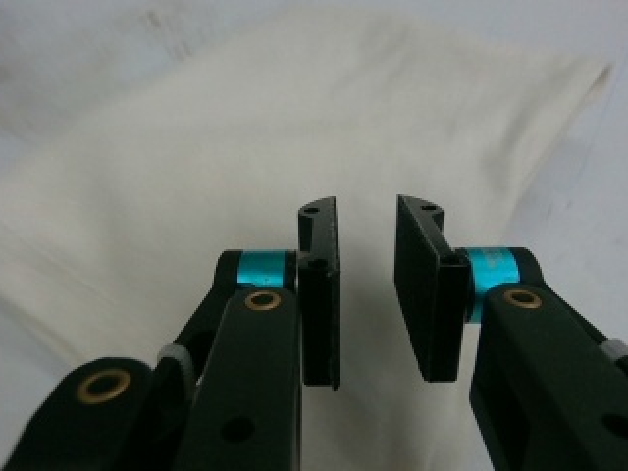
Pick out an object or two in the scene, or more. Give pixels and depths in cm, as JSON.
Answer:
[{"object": "cloth", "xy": [234, 167], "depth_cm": 17.7}]

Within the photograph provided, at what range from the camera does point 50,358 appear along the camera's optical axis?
132 mm

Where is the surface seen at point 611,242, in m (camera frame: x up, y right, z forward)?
(-0.003, 0.114, 0.159)

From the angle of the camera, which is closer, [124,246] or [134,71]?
[124,246]

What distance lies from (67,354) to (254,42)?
170 mm

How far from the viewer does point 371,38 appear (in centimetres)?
22.6

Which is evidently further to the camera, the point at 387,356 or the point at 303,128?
the point at 303,128

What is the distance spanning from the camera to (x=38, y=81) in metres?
0.204

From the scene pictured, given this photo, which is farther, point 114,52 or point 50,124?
point 114,52

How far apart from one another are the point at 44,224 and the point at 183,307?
0.066 m

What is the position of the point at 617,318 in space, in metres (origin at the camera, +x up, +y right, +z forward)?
(-0.029, 0.104, 0.143)

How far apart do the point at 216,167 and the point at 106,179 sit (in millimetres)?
44

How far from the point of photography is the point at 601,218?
16.5 centimetres

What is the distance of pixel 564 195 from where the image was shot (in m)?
0.171

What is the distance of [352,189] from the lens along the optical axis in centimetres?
17.2

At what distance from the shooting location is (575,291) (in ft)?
0.487

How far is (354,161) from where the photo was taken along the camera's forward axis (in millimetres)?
179
